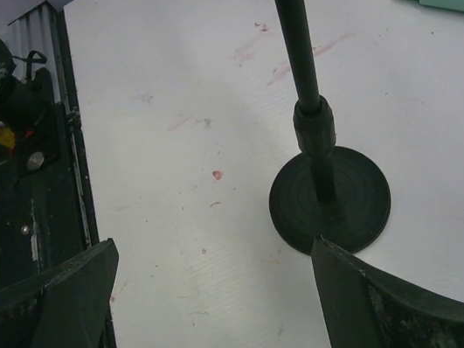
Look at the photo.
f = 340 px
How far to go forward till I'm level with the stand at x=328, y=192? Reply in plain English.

About 11.5 centimeters, forward only.

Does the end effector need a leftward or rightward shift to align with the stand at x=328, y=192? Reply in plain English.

Looks like right.

